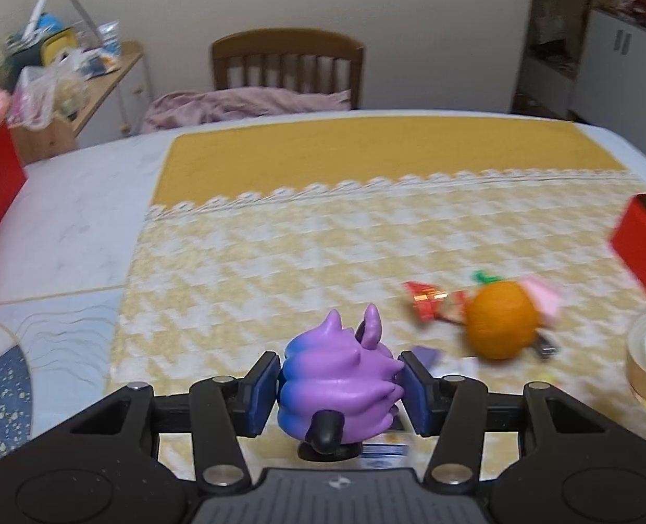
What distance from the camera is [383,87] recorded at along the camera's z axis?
118.5 cm

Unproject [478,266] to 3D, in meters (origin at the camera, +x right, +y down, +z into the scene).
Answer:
(0.136, 0.003, 0.323)

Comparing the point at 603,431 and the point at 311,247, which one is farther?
the point at 311,247

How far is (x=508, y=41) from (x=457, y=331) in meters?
1.315

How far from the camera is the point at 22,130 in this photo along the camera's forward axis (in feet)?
1.431

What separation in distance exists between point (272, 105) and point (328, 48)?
222mm

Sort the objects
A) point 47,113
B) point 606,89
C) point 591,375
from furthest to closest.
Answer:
point 606,89, point 47,113, point 591,375

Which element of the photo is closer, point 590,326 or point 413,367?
point 413,367

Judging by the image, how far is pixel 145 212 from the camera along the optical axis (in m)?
0.385

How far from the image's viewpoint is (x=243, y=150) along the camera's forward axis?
469 millimetres

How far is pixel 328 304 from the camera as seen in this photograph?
11.62 inches

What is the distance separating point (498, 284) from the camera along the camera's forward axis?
0.244m

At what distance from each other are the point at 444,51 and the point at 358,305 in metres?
1.169

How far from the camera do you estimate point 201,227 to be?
0.361 metres

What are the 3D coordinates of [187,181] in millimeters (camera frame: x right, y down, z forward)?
(-155, -92, 422)

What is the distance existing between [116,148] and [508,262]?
53.3cm

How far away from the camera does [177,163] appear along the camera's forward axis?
17.83 inches

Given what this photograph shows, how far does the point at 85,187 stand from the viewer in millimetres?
431

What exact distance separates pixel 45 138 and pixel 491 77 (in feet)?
4.488

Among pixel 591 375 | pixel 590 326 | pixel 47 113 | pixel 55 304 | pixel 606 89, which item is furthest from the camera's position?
pixel 606 89

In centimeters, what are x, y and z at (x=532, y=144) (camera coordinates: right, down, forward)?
(30.7, -17.6, 49.9)

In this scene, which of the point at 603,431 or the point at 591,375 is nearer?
the point at 603,431

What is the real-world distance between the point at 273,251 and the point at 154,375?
146mm
